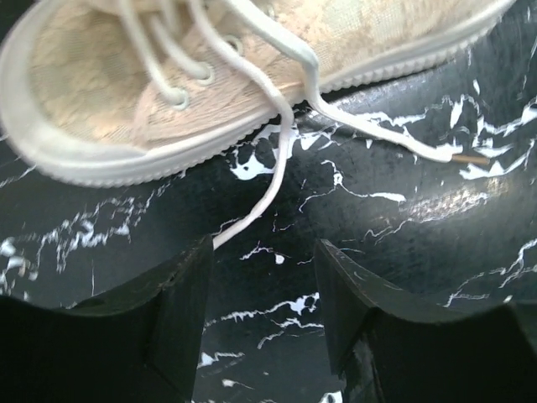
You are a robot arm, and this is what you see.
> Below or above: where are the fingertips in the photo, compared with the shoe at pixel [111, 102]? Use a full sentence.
In the photo, the fingertips are below the shoe at pixel [111, 102].
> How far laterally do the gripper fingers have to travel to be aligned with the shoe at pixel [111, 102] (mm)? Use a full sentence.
The lateral offset of the shoe at pixel [111, 102] from the gripper fingertips is 71 millimetres left.
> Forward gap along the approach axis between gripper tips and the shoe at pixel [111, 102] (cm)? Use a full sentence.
Looking down the gripper's axis, the fingertips are behind the shoe at pixel [111, 102] by 5.0 centimetres.
